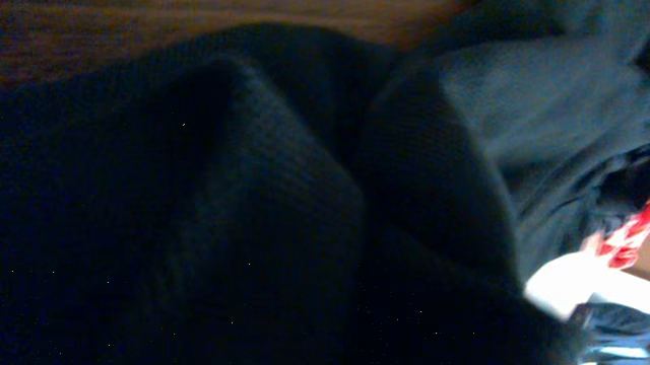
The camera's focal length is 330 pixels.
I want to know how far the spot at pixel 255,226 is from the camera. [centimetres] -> 6.9 cm
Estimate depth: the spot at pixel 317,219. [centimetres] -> 7.4 cm
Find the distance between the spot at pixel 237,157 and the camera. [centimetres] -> 6.9 cm
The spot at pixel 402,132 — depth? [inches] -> 3.5 in
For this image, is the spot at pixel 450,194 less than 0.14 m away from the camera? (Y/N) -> Y
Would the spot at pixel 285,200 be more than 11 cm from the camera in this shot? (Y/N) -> N
